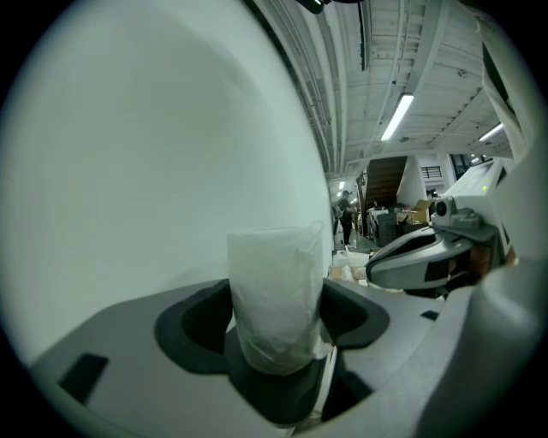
Q: Please report the distance between the lens and the point at <229, 109>. I need it in inches. Tell me briefly.
A: Approximately 5.1 in.
Q: Estimate the camera's range to the point at <378, 256>. I need it in inches. Tell me briefly.
A: Looks like 4.6 in.
Q: In terms of distance to the camera, which is greater: the point at <359, 192> or the point at <183, 115>? Answer in a sentence.
A: It would be the point at <359, 192>.
Q: What is the distance between the camera and the point at <377, 259>? I need it in inches. Tell me briefly.
A: 4.5 in, roughly.
Q: Not the pixel distance, the real one: how far is the point at <183, 115> from the point at <378, 256>? I need it in inches. Answer in a sentence.
A: It's about 9.2 in.
Q: Compare the depth of the point at <225, 198> and the point at <186, 269>; which is closer to the camera? Answer in a sentence.
A: Pretty sure it's the point at <186, 269>.
